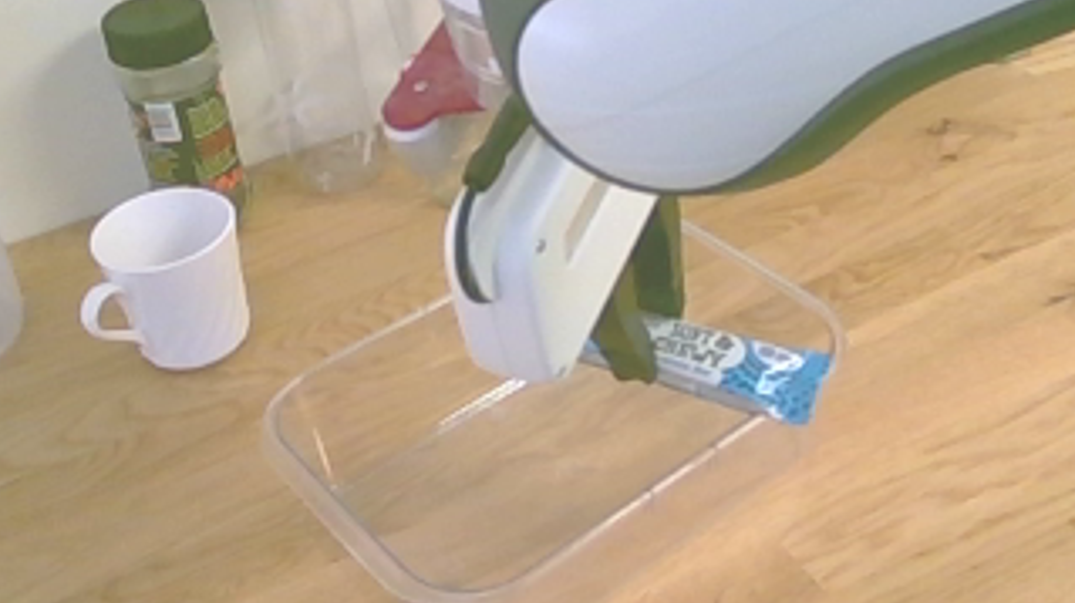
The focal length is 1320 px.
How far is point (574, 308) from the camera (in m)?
0.48
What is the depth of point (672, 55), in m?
0.29
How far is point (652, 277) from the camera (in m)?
0.59
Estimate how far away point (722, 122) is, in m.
0.30
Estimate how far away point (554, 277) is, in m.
0.46
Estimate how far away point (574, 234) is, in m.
0.47
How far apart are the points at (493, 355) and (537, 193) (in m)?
0.07
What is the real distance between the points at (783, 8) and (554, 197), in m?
0.17
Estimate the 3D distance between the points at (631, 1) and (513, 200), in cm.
15.8
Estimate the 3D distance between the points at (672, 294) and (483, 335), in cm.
15.0
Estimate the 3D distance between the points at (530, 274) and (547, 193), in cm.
2.8
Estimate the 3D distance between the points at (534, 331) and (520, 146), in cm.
6.4
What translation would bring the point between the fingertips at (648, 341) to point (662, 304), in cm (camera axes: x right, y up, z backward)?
0.6, 1.7, 0.5
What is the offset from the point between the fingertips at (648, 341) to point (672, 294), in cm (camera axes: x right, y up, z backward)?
1.0, 2.2, 1.4
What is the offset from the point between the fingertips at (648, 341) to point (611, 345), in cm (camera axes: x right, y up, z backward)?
-1.8, 0.0, 2.9
